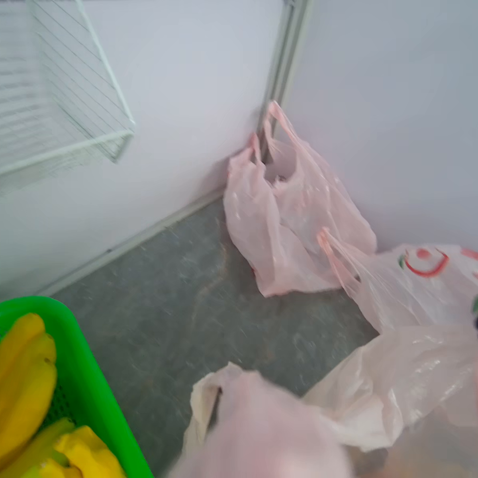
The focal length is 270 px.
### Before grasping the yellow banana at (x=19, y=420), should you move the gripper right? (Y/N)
N

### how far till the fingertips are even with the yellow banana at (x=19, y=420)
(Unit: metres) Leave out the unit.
0.093

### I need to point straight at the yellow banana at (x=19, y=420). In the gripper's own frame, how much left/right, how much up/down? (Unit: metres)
left by 0.207; down by 0.178

